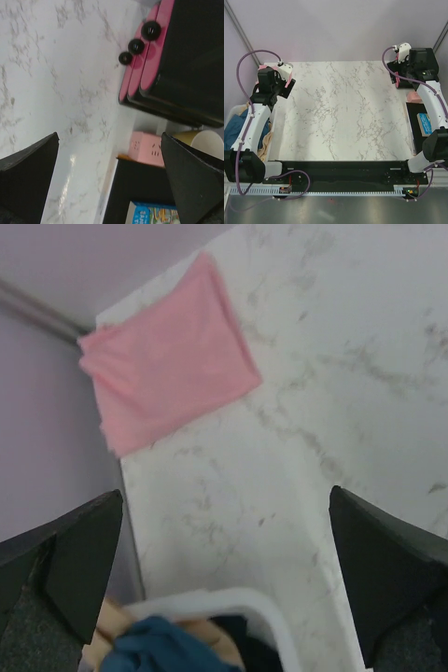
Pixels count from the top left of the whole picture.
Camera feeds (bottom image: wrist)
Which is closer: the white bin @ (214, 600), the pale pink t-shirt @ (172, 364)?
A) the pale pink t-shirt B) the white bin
B
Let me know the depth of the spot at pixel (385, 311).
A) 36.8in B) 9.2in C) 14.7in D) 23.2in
C
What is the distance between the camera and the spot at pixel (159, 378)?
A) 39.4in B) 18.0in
B
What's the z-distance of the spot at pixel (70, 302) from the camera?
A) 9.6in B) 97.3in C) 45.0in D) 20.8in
D
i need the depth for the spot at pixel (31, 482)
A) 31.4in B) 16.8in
B
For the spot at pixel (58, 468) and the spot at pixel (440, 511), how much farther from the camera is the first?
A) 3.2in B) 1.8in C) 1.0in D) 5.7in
D
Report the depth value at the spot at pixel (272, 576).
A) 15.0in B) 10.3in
A
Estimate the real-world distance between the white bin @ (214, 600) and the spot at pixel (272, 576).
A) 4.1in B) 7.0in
A
